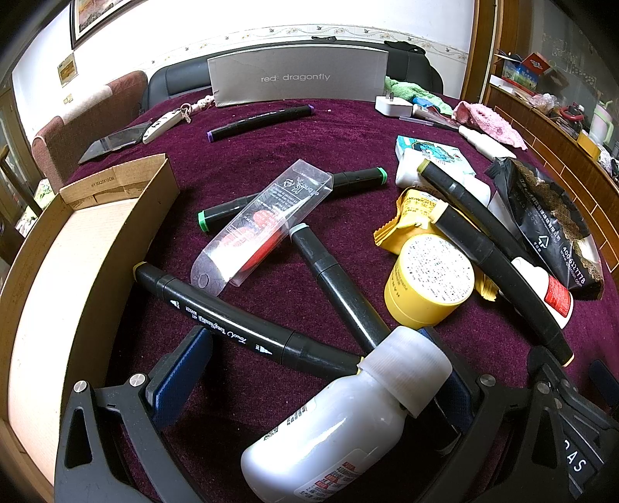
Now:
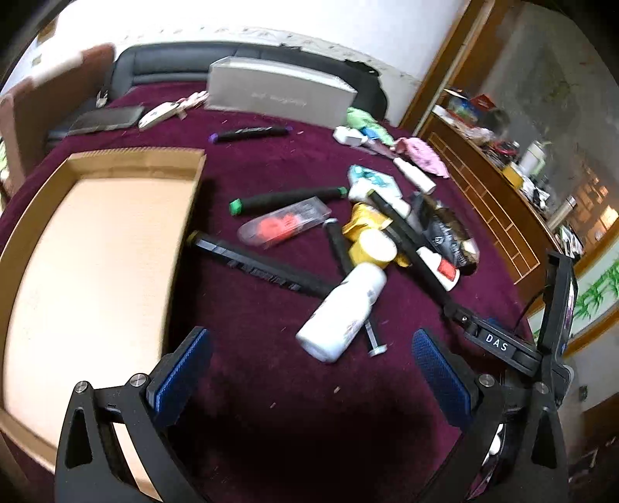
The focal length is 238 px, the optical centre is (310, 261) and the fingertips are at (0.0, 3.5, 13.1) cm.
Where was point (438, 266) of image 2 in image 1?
[546, 291]
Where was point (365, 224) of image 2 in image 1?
[414, 225]
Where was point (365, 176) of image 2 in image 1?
[417, 148]
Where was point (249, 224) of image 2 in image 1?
[211, 244]
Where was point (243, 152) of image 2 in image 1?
[244, 145]
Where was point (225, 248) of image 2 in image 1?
[167, 287]
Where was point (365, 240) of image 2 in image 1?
[412, 259]
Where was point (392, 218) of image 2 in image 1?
[462, 207]
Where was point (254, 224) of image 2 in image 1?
[214, 245]
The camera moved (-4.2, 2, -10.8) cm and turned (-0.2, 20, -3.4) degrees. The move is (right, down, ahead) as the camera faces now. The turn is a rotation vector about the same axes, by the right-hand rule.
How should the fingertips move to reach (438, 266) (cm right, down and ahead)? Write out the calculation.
Same point in image 1: (546, 291)
Lens distortion: too large to triangulate
Estimated depth ≈ 23.4 cm
Right of the camera ≈ 14.0 cm
Down from the camera ≈ 0.5 cm
From the fingertips = (right, down, depth) − fingertips = (14.0, 0.5, 23.4) − (0.0, 3.5, 13.1) = (14.0, -3.0, 10.3) cm
Between the fingers? no
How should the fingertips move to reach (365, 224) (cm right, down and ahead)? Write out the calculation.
Same point in image 1: (414, 225)
Lens distortion: too large to triangulate
Estimated depth ≈ 23.6 cm
Right of the camera ≈ 5.6 cm
Down from the camera ≈ -3.8 cm
From the fingertips = (right, down, depth) − fingertips = (5.6, -3.8, 23.6) − (0.0, 3.5, 13.1) = (5.6, -7.3, 10.5) cm
Between the fingers? no
